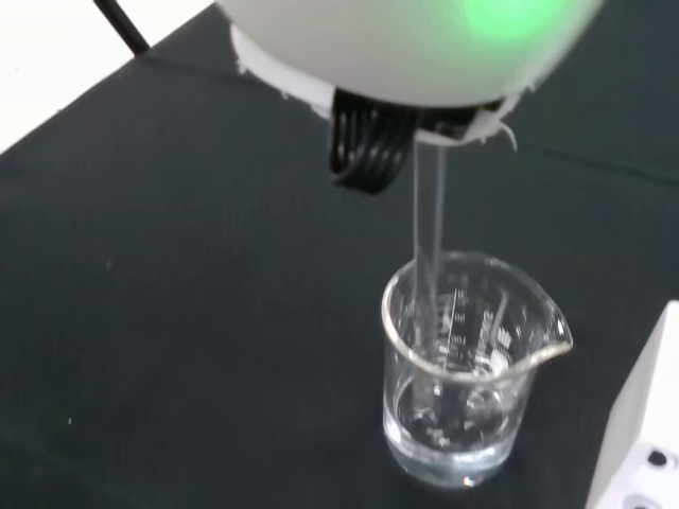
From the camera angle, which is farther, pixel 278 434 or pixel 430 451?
pixel 278 434

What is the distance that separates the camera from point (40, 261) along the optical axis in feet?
1.399

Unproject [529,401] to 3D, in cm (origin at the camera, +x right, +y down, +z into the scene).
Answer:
(9.8, 7.7, 34.2)

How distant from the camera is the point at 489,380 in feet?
0.838

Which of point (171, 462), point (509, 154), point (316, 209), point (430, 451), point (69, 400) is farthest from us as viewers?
point (509, 154)

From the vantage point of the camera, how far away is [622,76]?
0.565 m

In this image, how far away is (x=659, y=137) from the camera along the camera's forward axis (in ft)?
1.650

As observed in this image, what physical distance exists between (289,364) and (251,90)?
0.293 metres

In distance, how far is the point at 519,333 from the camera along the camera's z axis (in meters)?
0.288

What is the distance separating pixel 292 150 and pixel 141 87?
0.168m

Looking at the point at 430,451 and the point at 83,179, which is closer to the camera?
the point at 430,451

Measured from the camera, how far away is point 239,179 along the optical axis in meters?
0.480

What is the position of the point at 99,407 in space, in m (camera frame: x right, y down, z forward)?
(-0.129, 0.081, 0.347)

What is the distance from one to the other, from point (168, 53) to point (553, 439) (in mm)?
486

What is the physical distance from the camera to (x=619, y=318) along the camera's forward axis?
380 mm

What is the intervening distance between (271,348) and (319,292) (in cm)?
5.0

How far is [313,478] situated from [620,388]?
0.169 meters

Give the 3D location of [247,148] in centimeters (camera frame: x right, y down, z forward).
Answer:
(-7.4, -8.4, 50.7)

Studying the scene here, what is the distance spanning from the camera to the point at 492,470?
312 mm

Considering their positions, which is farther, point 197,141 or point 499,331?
point 197,141

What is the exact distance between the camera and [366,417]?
1.112ft

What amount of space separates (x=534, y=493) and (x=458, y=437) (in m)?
0.055

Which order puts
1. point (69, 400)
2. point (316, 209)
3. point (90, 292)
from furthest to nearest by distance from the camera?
point (316, 209), point (90, 292), point (69, 400)
